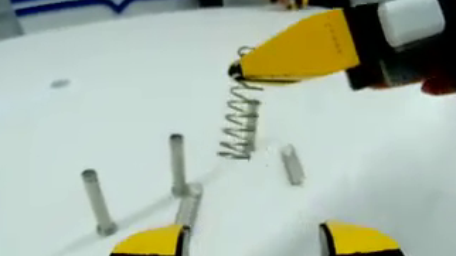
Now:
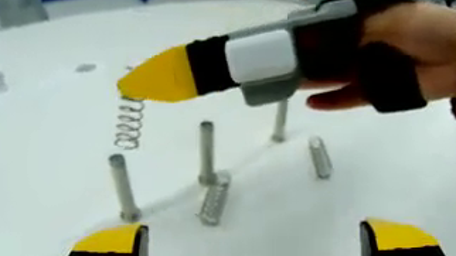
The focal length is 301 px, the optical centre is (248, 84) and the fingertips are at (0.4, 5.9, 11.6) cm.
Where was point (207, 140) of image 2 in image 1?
[178, 152]
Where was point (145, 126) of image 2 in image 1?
[116, 141]
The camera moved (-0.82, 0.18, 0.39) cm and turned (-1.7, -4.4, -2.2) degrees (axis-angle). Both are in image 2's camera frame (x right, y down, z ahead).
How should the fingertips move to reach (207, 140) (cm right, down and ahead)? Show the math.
In image 1: (178, 152)
Lens distortion: small
Without the rotation = (178, 152) rotated by (1.7, 4.4, 2.2) degrees = (200, 139)
Shift in x = 200 - 207 = -7 px, too small to triangulate
Estimated depth: about 23.6 cm
Right of the camera = (x - centre x) * depth / focal length = (207 - 248) * 23.6 / 301 = -3.2 cm
Down from the camera = (y - centre y) * depth / focal length = (140 - 84) * 23.6 / 301 = 4.4 cm
Offset = (right, down, depth) - fingertips = (-3.2, 4.4, 23.6) - (0.4, 5.9, 11.6) = (-3.6, -1.5, 12.0) cm
Between the fingers? no
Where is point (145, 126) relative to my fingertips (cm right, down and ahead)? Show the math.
In image 1: (116, 141)
Lens distortion: too large to triangulate
Estimated depth: about 32.9 cm
Right of the camera: about -11.8 cm
Down from the camera: about 4.8 cm
Offset = (right, down, depth) - fingertips = (-11.8, 4.8, 32.9) - (0.4, 5.9, 11.6) = (-12.2, -1.1, 21.3) cm
Between the fingers? no
